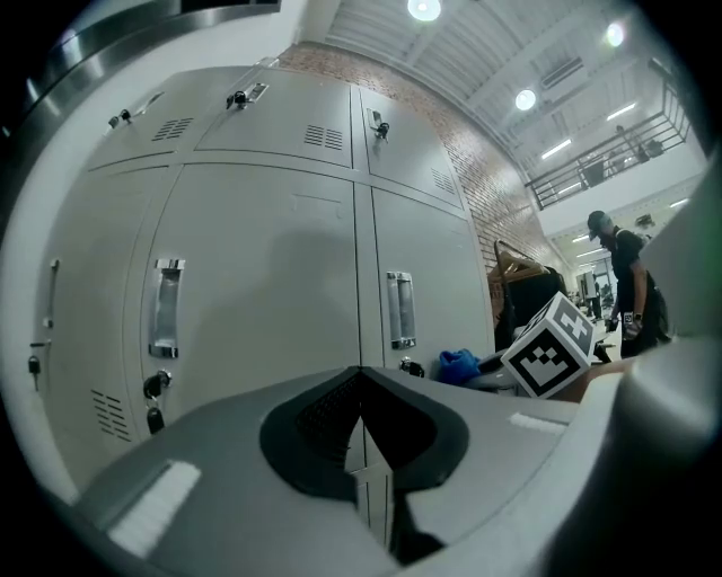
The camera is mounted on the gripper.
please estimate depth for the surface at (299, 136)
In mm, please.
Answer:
225 mm.
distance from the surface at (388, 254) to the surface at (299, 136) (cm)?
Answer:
25 cm.
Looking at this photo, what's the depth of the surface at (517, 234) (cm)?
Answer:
194 cm.
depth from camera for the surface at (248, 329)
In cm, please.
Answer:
16 cm.
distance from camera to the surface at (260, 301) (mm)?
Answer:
167 mm.
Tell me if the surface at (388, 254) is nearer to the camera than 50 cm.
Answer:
Yes.
